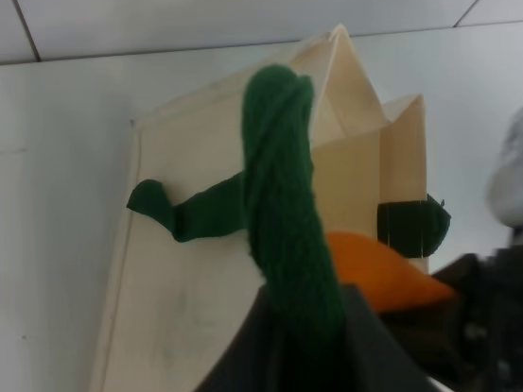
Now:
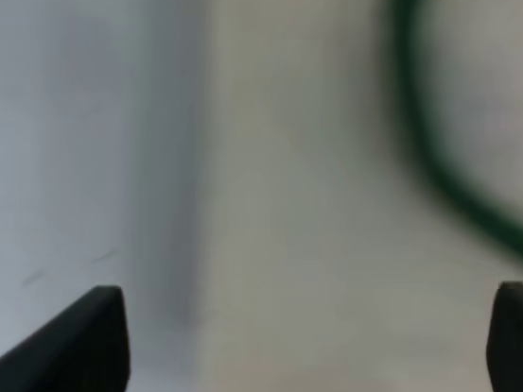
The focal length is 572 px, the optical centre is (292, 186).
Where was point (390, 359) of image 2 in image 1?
out of view
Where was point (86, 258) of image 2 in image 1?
out of view
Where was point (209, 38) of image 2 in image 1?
[56, 302]
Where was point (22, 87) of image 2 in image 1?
out of view
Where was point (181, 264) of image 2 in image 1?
out of view
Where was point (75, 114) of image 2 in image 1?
out of view
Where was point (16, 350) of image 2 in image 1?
on the gripper
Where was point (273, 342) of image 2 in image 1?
out of view
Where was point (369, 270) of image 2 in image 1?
out of view
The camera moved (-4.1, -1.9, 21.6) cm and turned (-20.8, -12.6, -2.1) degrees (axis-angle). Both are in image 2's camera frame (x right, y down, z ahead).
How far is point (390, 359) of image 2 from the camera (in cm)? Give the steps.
In image 1: out of view, so can't triangulate
Estimated depth ~ 26.5 cm
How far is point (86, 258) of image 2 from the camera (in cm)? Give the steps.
In image 1: out of view, so can't triangulate
Estimated depth ~ 25.9 cm
